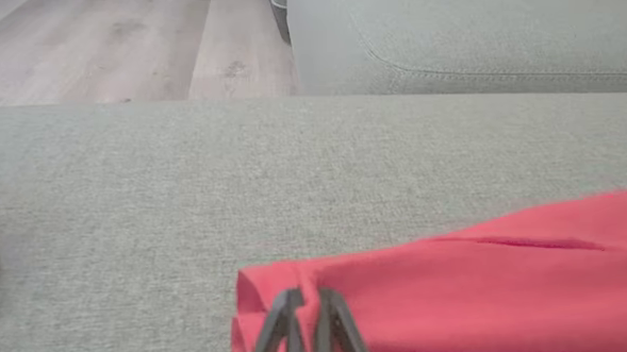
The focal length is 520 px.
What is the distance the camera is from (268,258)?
0.636ft

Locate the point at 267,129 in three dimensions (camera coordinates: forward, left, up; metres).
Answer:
(0.303, 0.026, 0.026)

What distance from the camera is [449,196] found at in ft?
0.766

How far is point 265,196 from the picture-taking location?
0.232 meters

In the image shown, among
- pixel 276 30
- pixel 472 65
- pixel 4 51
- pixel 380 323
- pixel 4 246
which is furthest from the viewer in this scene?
pixel 276 30

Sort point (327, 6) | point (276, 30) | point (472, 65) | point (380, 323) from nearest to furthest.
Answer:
point (380, 323) → point (472, 65) → point (327, 6) → point (276, 30)

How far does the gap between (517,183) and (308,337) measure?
184mm

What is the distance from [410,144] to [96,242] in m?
0.165

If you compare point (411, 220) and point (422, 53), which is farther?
point (422, 53)

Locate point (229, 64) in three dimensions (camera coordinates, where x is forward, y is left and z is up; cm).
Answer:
(155.6, 23.9, 31.3)

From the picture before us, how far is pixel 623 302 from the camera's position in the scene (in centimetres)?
15.2

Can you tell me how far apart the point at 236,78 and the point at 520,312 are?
136.1 cm

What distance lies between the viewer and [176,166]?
26.0cm

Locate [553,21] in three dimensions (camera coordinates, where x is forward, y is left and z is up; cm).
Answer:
(62.0, -26.9, 17.1)

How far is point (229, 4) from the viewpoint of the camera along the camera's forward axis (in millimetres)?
2146

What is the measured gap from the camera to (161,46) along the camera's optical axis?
167.5 cm

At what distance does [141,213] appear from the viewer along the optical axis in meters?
0.219

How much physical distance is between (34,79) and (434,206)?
4.746 ft

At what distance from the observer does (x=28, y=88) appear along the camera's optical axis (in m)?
1.344

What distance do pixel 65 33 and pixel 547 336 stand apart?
6.307 ft

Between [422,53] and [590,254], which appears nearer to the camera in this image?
[590,254]

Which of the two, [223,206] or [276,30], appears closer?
[223,206]

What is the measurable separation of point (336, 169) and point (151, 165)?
0.298 ft
